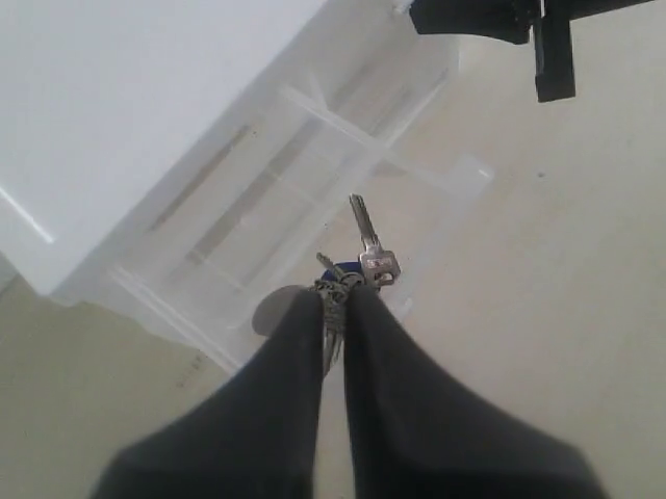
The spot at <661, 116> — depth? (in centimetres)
I'd estimate 46 cm.

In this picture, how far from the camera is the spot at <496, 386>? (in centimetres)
Close to 40 cm.

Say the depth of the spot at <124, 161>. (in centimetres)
28 cm.

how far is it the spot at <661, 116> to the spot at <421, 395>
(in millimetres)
Roughly 493 mm.

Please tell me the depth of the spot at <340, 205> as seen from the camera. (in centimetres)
Maybe 49 cm.

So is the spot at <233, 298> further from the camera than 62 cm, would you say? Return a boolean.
false

